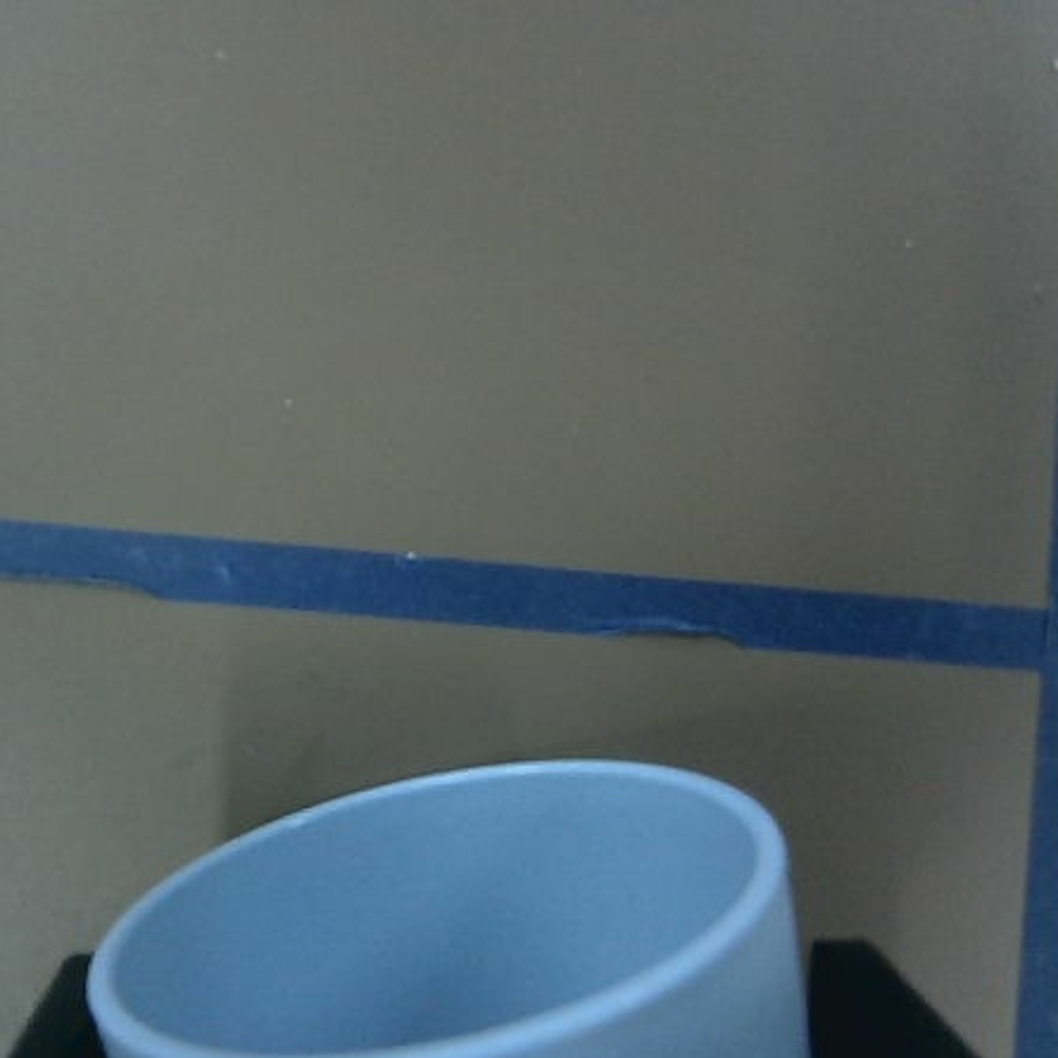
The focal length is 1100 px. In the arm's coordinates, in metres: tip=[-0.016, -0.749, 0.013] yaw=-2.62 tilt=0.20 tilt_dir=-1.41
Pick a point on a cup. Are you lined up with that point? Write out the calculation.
Cup: at (533, 949)
Where the gripper would land: (460, 970)
Offset right in the image ≈ 0.009 m
Offset up in the image ≈ 0.005 m
Image right, in the arm's axes = (cos(yaw), sin(yaw)) = (cos(-2.62), sin(-2.62)) = (-0.867, -0.498)
Image up, in the arm's axes = (-sin(yaw), cos(yaw)) = (0.498, -0.867)
Move = offset right * image right + offset up * image up = 0.009 * (-0.867, -0.498) + 0.005 * (0.498, -0.867) = (-0.005, -0.009) m
Target = tip + move = (-0.016, -0.749) + (-0.005, -0.009) = (-0.021, -0.758) m
Distance to move = sqrt((-0.005)^2 + (-0.009)^2) = 0.010 m
Lined up (within 0.02 m)? 0.010 < 0.02, so yes
